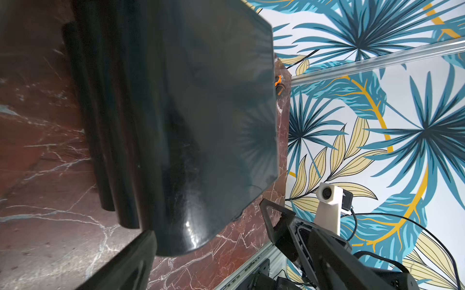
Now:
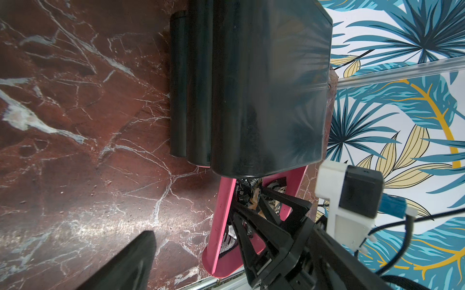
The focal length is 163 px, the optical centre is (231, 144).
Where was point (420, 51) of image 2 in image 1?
[356, 51]
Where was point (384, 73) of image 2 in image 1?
[329, 71]
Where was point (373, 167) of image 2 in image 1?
[328, 160]
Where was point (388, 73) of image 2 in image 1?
[333, 70]
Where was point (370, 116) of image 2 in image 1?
[321, 110]
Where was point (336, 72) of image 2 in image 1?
[288, 70]
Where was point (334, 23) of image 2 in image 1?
[279, 25]
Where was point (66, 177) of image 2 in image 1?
out of view
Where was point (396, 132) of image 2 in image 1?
[343, 124]
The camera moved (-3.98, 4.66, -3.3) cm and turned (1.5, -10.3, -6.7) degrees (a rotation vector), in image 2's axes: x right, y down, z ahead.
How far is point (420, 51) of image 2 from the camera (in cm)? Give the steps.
Same point in image 1: (356, 51)
Lens distortion: small, but non-square pixels can throw off triangulation
Depth ≈ 56.0 cm
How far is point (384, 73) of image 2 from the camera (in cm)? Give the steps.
Same point in image 1: (329, 71)
Lens distortion: small, but non-square pixels can throw off triangulation
Depth ≈ 68.5 cm
